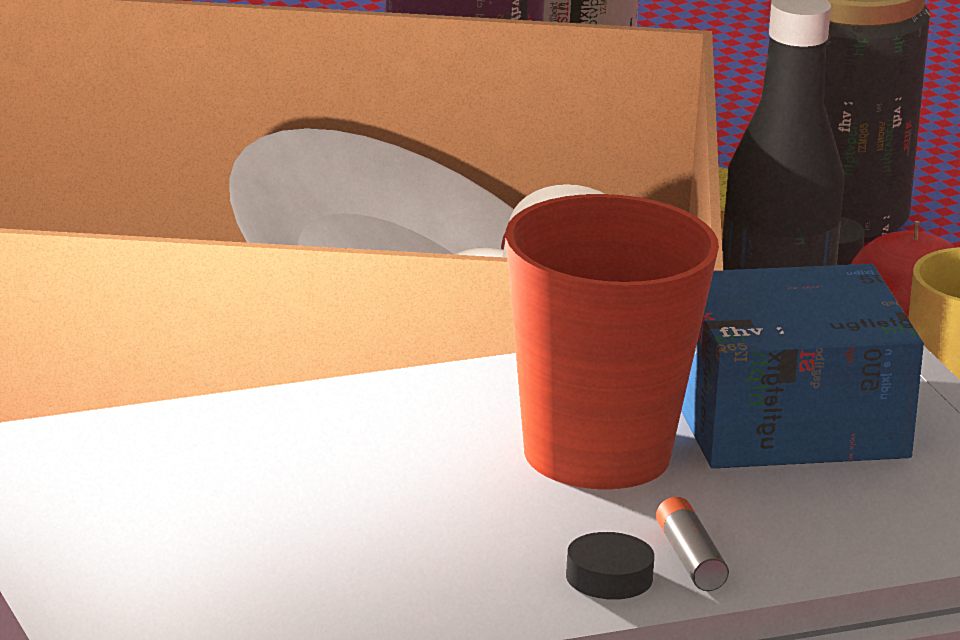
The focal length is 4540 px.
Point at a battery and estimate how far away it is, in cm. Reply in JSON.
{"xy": [692, 544], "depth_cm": 172.4}
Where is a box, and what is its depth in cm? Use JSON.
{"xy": [803, 368], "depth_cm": 179.5}
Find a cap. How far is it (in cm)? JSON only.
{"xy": [610, 565], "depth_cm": 171.1}
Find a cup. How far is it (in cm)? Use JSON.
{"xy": [605, 332], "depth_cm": 174.7}
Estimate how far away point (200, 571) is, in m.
1.71
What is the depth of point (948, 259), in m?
2.32
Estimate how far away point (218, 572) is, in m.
1.71
